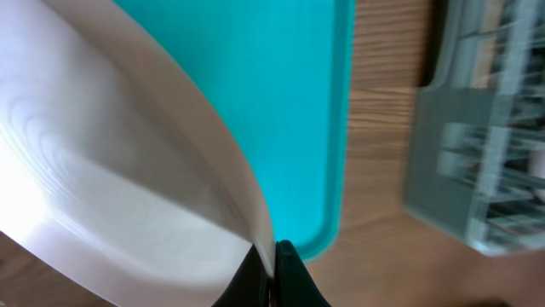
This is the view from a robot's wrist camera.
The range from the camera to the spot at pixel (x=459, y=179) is 29.2 cm.
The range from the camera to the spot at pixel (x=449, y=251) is 42.0 cm.
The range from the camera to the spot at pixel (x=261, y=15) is 27.5 cm.
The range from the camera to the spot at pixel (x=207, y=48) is 27.1 cm.
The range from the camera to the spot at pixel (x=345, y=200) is 35.3 cm.
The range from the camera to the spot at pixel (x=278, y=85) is 29.7 cm.
